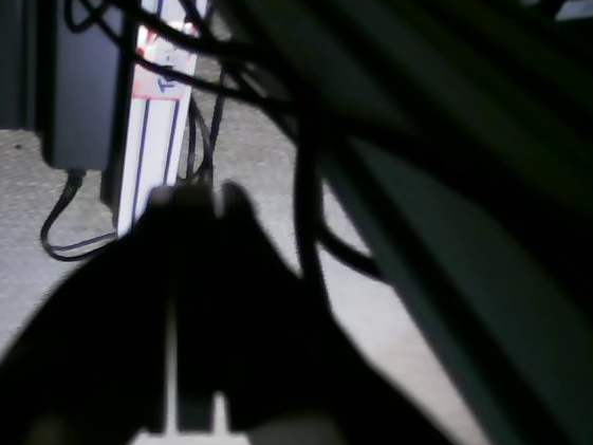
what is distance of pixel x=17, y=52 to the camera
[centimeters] 50.0 cm
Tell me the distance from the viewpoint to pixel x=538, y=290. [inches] 5.0 in
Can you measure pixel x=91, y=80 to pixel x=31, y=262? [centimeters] 30.3 cm
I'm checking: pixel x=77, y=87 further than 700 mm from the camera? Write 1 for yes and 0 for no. 0
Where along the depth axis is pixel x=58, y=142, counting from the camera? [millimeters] 544 mm
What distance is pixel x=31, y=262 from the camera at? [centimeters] 70.7 cm
